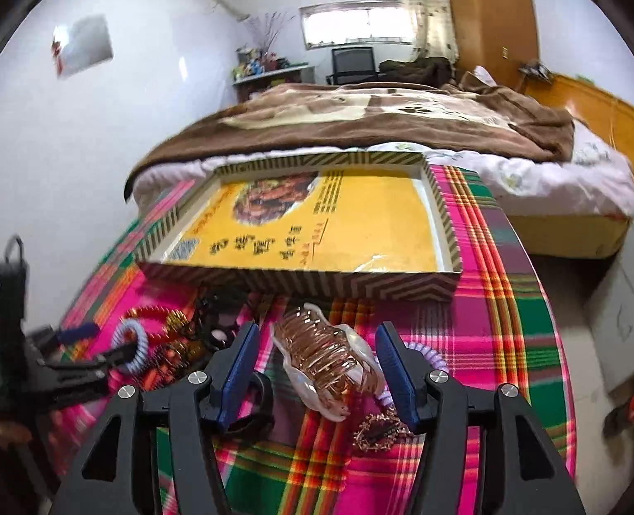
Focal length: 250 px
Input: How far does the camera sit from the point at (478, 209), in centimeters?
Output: I'd estimate 26.1 cm.
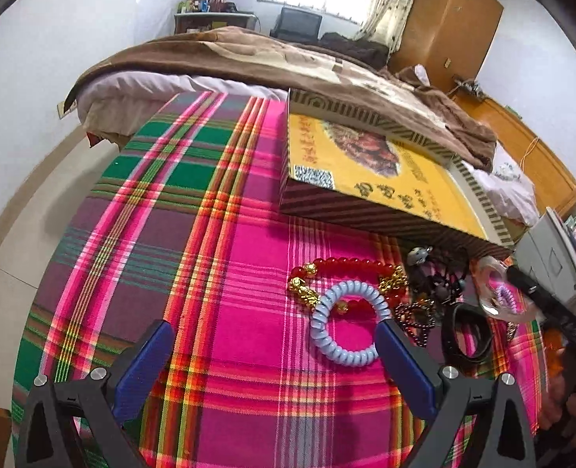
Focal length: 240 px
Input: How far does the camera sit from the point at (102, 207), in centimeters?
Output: I'd estimate 15.0 cm.
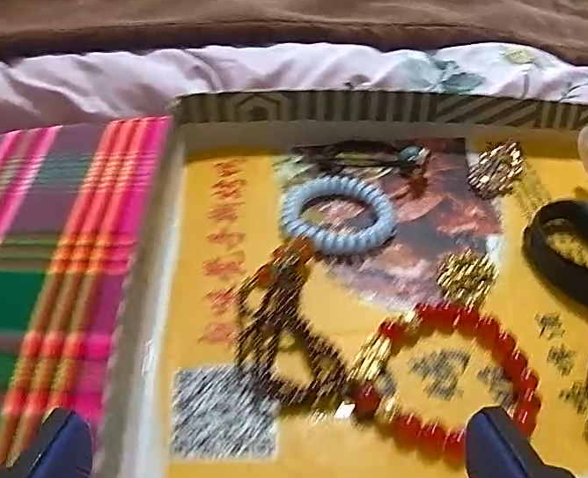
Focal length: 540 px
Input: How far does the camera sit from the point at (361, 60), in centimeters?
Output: I'd estimate 51.3 cm.
